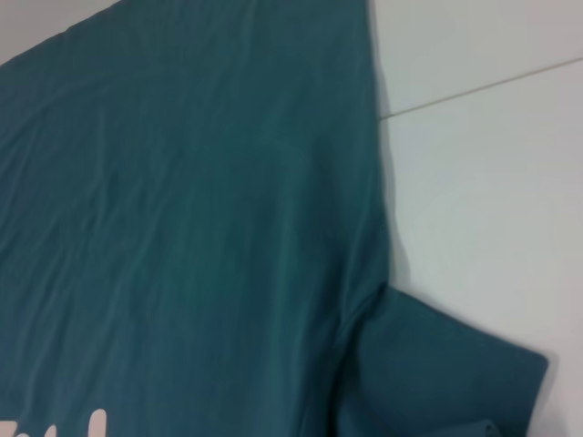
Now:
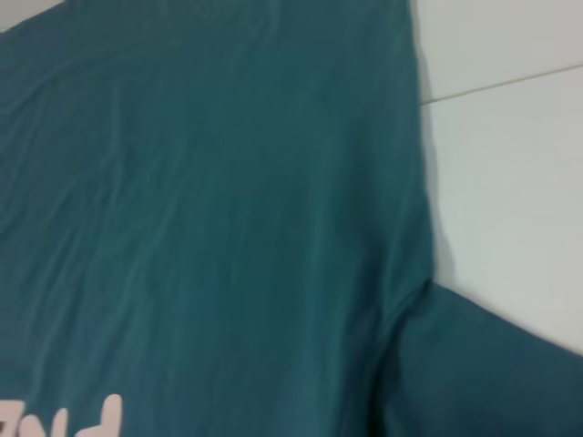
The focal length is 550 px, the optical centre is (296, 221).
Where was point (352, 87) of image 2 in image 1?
[317, 106]
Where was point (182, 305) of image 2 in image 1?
[161, 321]
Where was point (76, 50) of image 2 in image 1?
[65, 84]
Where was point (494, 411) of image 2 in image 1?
[442, 404]
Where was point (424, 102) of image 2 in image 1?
[382, 117]
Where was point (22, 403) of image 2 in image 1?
[15, 424]
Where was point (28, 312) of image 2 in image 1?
[21, 336]
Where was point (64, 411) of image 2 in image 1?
[53, 428]
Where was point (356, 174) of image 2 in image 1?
[320, 188]
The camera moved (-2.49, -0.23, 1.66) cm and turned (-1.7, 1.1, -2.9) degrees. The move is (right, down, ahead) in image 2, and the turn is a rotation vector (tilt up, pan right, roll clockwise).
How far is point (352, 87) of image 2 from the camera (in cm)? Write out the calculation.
In image 1: (317, 106)
Lens distortion: small
With the camera's turn undone = (317, 106) rotated by (1.7, -1.1, 2.9) degrees = (313, 90)
Disparity in x = 313 - 352 = -39 px
Pixels from centre = 313 - 296 = 17 px
Depth = (focal length * move right - pixels from centre * move ahead) / disparity = (550 * (-2.49) - 17 * 1.66) / (-39) = (-1369.5 - 28.22) / (-39) = -1397.72 / (-39) = 35.8 cm
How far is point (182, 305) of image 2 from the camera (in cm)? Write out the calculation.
In image 1: (161, 321)
Lens distortion: small
With the camera's turn undone = (161, 321) rotated by (1.7, -1.1, 2.9) degrees = (146, 297)
Disparity in x = 146 - 182 = -36 px
Pixels from centre = 146 - 296 = -150 px
Depth = (focal length * move right - pixels from centre * move ahead) / disparity = (550 * (-2.49) - (-150) * 1.66) / (-36) = (-1369.5 - (-249)) / (-36) = -1120.5 / (-36) = 31.1 cm
